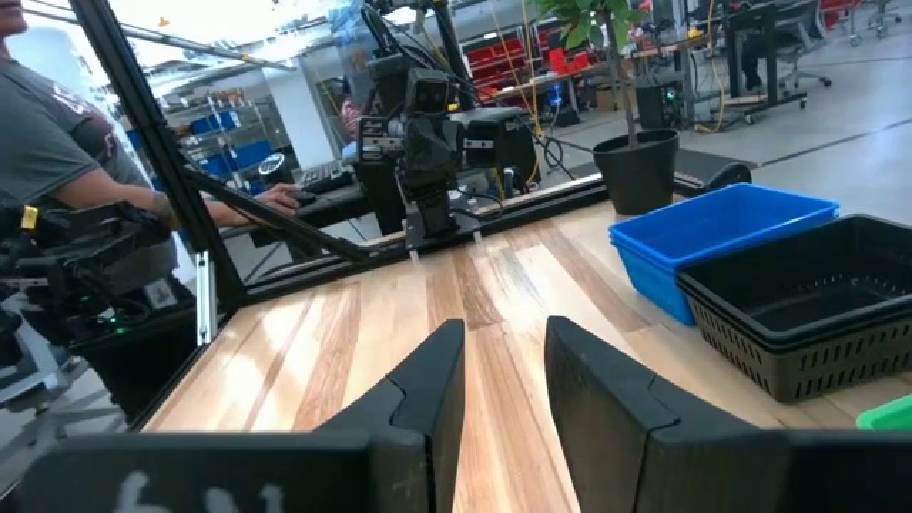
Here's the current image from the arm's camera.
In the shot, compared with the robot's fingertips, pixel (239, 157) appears higher.
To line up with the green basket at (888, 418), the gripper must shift right.
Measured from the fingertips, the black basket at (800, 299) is 388 millimetres away.
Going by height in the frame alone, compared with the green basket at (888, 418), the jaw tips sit higher.
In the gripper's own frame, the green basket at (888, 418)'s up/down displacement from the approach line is 92 millimetres down.
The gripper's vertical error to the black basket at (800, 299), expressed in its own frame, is 112 millimetres down.
